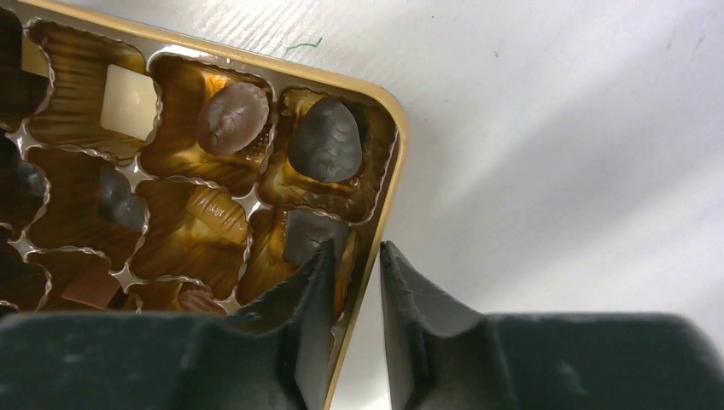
> Depth reading at the spot at pixel (697,155)? Reply in plain English.
Roughly 16.1 centimeters from the viewpoint.
> How far does the camera sit from the spot at pixel (221,125)? Reply in plain English.
The depth is 14.5 centimeters.
> Estimate the true distance between the spot at pixel (209,128) and the spot at pixel (322,46). Reply in plain English.
Close to 6.2 centimeters.
> How much distance lies between the spot at pixel (697,155) and the spot at pixel (569,161), point to point? Reply in plain English.
Just about 5.4 centimeters.
> distance camera the spot at pixel (200,265)
Reply in plain English.
15.5 centimeters or so.
